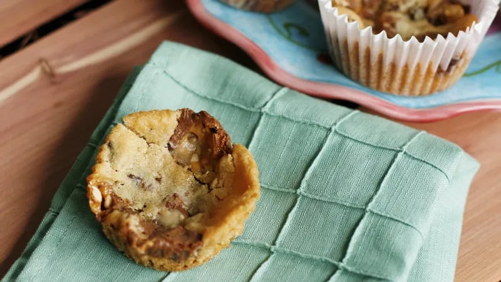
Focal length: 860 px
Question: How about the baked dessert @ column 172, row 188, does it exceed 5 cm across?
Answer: Yes.

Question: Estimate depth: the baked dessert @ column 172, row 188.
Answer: About 13.4 in.

